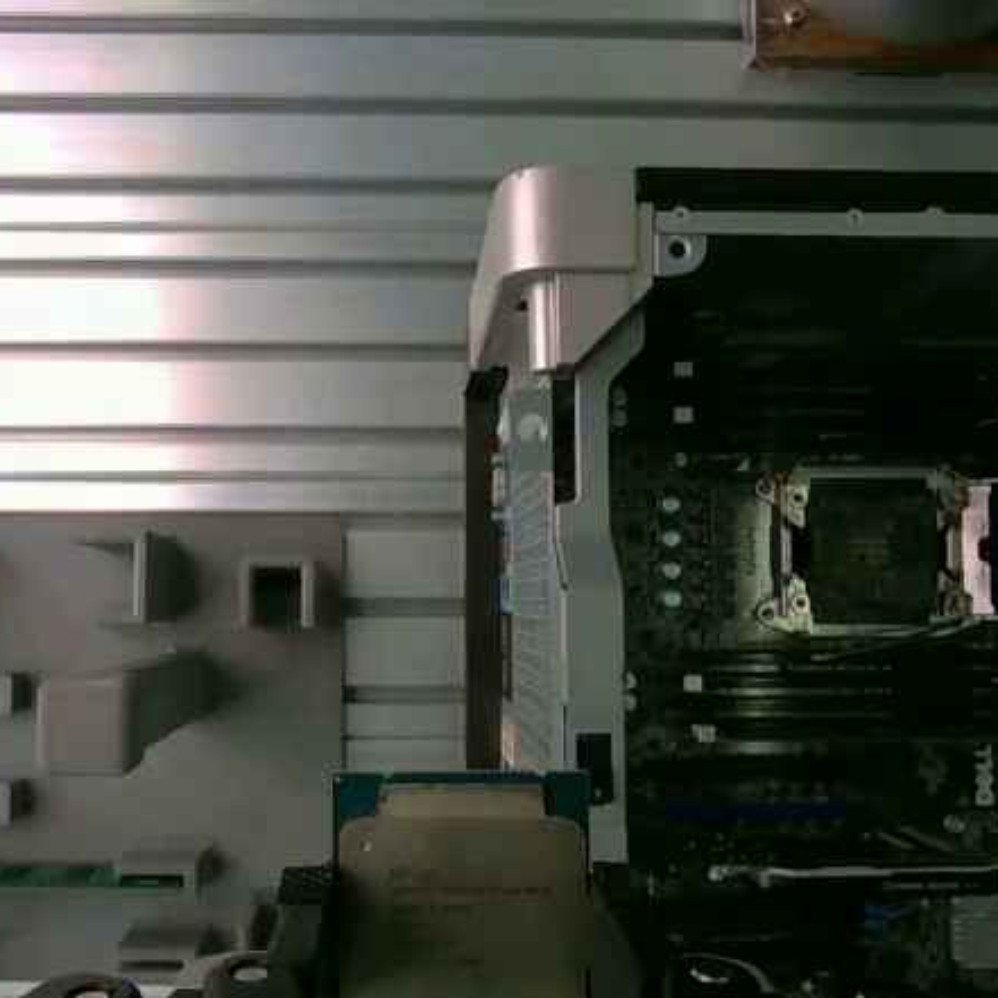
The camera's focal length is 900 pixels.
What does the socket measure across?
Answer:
5.9 centimeters
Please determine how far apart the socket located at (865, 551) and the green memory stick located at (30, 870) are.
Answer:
39.5 centimeters
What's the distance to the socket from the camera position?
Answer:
39.6 centimeters
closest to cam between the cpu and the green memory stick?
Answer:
The cpu
